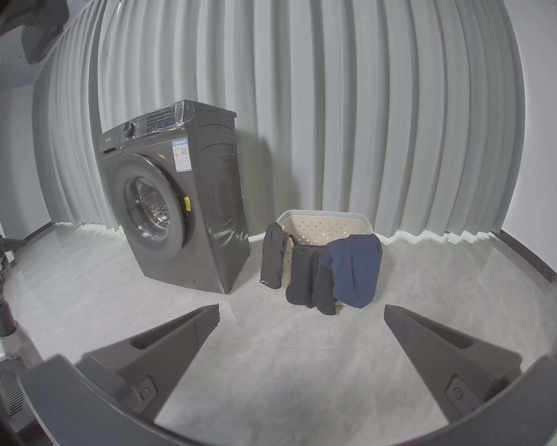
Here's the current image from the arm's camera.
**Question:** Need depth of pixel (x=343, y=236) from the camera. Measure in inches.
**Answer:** The camera sees pixel (x=343, y=236) at a depth of 32.4 in.

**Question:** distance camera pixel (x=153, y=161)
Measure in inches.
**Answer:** Pixel (x=153, y=161) appears at a camera distance of 23.2 in.

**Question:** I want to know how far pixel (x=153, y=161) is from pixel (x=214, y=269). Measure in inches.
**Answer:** The vector from pixel (x=153, y=161) to pixel (x=214, y=269) has a length of 19.9 in.

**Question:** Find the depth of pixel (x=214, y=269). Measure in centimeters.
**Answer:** Relative to the camera, pixel (x=214, y=269) sits at a depth of 75.8 cm.

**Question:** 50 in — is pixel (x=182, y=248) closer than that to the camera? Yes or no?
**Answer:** Yes

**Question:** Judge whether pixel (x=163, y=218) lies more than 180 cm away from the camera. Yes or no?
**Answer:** No

